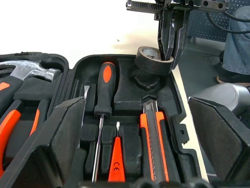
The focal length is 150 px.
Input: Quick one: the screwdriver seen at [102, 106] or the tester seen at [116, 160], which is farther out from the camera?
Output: The screwdriver
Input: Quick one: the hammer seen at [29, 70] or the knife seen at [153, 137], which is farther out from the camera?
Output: The hammer
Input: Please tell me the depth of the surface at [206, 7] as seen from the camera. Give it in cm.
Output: Approximately 18.3 centimeters
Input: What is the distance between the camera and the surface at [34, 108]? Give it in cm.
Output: Approximately 19.7 centimeters
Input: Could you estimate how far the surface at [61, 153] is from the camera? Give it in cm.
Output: Approximately 6.5 centimeters
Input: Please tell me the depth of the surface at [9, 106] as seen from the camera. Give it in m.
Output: Approximately 0.190 meters
